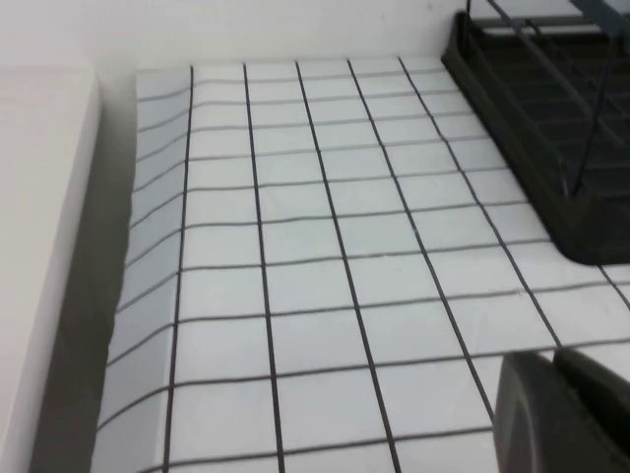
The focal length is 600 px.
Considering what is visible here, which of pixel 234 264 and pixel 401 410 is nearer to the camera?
pixel 401 410

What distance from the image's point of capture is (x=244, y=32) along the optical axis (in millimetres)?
555

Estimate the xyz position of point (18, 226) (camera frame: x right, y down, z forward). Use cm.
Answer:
(-19.1, -1.0, 38.5)

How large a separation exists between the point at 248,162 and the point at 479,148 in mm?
178

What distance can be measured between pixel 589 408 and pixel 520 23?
56.4cm

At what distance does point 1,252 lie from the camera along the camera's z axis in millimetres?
365

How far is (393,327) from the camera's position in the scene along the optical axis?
322 mm

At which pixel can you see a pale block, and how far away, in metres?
(38, 247), 0.370 metres

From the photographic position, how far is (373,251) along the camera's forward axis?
0.369 meters

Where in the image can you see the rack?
(550, 129)

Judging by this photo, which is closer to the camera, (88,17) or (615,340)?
(615,340)

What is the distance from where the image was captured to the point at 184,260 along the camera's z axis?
14.17 inches

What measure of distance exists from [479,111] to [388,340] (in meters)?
0.258

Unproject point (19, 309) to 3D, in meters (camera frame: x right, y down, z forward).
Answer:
(-0.163, 0.037, 0.331)

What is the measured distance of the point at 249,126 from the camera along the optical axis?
48.3 centimetres

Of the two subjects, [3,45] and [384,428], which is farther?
[3,45]

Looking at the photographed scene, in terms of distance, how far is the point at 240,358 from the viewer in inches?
11.99

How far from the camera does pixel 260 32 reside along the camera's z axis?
1.826 ft

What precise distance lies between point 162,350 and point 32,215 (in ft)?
0.506
